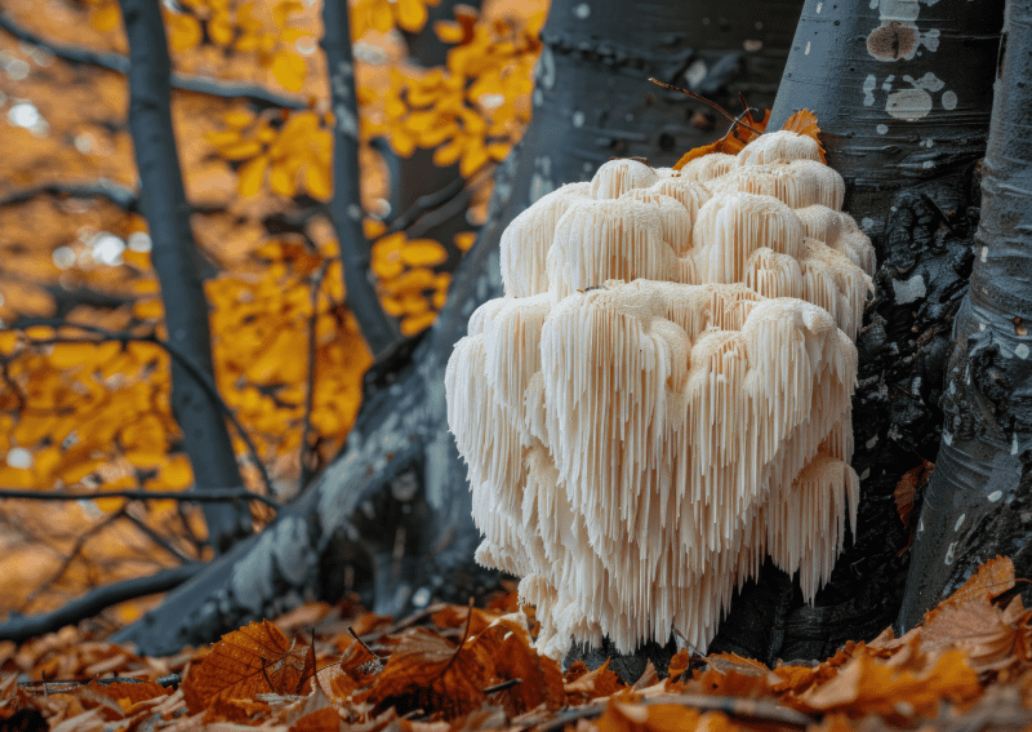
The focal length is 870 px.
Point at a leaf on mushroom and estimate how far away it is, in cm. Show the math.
Location: (728, 141)
Endpoints: (674, 168), (769, 120)
Size in pixels = √((769 − 674)² + (168 − 120)²) = 106 px
Real size ≈ 6.6 cm
Distance = focal length × real size ÷ size in pixels = 870 × 6.6 ÷ 106 = 54.2 cm
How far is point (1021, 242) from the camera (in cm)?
41.0
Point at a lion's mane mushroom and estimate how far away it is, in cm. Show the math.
Location: (663, 395)
Endpoints: (559, 655), (744, 151)
Size in pixels = √((744 − 559)² + (655 − 151)²) = 537 px
Real size ≈ 26.8 cm
Distance = focal length × real size ÷ size in pixels = 870 × 26.8 ÷ 537 = 43.4 cm
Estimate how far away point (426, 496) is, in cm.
75.9
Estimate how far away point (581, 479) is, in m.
0.42
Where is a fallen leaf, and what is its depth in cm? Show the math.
Location: (248, 668)
Endpoints: (183, 686), (307, 650)
Size in pixels = √((307 − 183)² + (686 − 650)²) = 129 px
Real size ≈ 6.7 cm
Distance = focal length × real size ÷ size in pixels = 870 × 6.7 ÷ 129 = 45.2 cm
